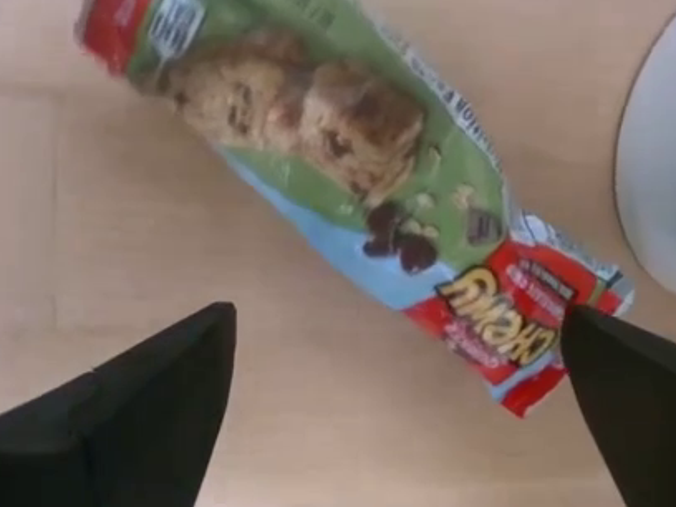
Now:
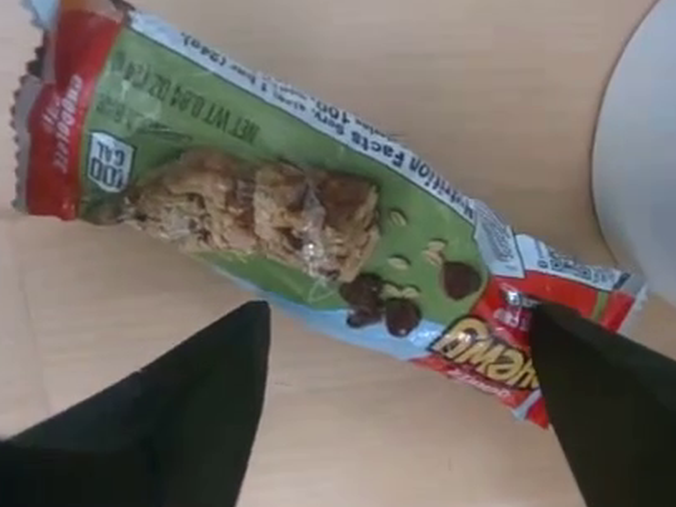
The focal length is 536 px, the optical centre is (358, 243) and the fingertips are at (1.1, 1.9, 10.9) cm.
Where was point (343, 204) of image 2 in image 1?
[391, 122]
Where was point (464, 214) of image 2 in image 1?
[496, 167]
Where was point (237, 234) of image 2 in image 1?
[279, 131]
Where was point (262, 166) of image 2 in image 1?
[325, 62]
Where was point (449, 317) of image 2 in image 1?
[464, 263]
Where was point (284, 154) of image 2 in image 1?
[348, 57]
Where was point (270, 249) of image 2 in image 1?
[310, 152]
